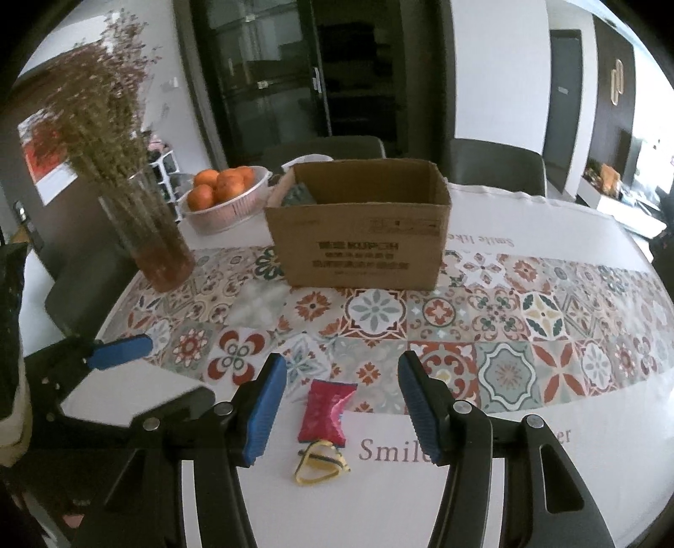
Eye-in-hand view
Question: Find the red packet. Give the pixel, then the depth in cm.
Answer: column 327, row 415, 24.7cm

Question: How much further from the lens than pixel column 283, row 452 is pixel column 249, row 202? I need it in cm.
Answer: Roughly 31.9cm

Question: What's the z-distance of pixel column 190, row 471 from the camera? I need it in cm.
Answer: Roughly 22.4cm

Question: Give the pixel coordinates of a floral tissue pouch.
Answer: The camera can't see the floral tissue pouch from here.

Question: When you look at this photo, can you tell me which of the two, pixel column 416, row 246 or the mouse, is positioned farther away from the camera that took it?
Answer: I can't spot any mouse.

